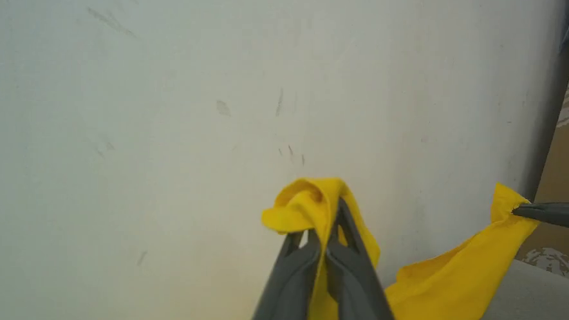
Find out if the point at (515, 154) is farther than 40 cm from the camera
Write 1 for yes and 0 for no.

1

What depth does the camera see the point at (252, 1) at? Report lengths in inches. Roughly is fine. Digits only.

11

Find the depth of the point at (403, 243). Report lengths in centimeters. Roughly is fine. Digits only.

49

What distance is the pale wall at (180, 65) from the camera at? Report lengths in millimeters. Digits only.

265

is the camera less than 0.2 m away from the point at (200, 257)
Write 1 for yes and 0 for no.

0

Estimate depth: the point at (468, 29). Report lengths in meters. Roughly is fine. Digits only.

0.45

